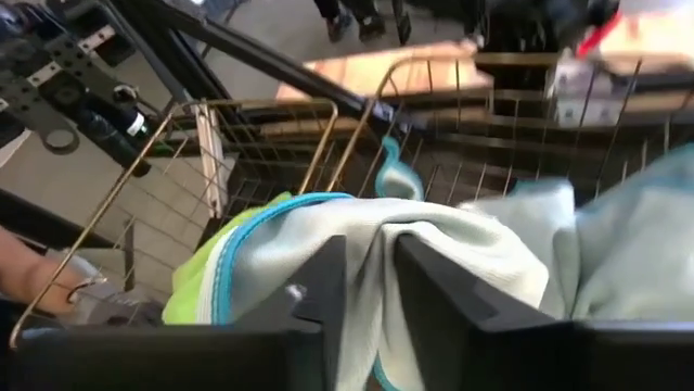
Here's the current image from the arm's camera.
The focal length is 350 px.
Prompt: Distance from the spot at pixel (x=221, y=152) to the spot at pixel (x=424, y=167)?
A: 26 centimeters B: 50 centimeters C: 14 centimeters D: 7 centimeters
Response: A: 26 centimeters

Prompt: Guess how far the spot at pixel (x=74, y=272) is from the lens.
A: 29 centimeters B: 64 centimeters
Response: B: 64 centimeters

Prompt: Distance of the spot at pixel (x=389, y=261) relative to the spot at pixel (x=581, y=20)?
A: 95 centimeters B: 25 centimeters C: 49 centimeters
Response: B: 25 centimeters

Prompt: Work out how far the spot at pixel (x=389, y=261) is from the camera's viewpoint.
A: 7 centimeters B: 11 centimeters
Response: B: 11 centimeters

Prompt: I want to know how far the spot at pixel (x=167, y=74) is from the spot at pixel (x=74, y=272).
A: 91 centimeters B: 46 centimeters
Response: B: 46 centimeters

